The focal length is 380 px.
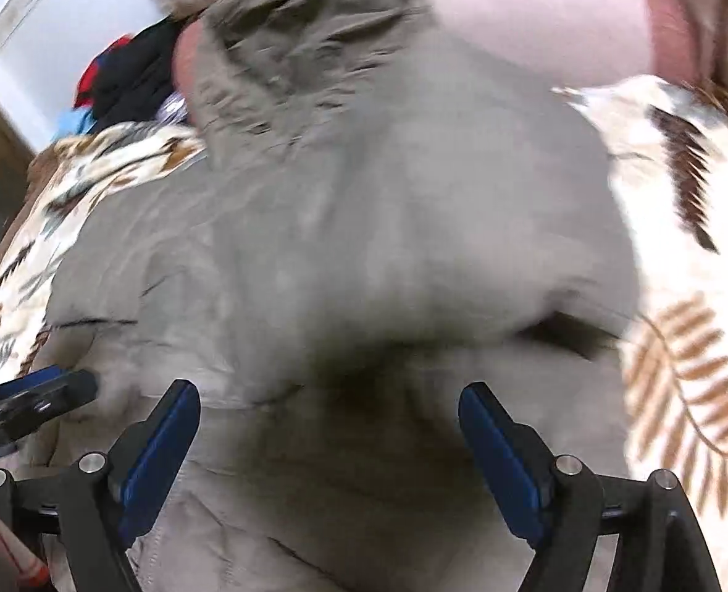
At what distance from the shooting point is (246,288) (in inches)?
10.94

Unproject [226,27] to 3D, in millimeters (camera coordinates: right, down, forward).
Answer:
(-153, -311, 338)

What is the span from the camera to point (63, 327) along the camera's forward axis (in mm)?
305

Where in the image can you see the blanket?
(706,287)

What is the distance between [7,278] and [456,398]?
0.804 meters

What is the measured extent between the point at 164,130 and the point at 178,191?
0.898 ft

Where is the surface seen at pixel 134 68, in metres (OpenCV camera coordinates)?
(-0.452, -0.457, 0.556)

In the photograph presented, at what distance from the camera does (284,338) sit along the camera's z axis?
24.1 centimetres

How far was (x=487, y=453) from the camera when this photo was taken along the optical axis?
9.8 cm

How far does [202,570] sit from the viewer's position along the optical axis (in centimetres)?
15.4

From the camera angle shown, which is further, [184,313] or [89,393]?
[184,313]

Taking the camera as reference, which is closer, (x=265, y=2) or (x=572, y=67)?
(x=265, y=2)

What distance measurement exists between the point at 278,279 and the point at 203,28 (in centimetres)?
32.5

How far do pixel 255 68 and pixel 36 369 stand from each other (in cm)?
42.6

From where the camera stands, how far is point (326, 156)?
334 millimetres

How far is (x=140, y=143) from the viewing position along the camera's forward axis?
21.01 inches

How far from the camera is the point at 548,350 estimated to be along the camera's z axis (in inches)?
7.34

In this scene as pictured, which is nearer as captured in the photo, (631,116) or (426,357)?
(426,357)
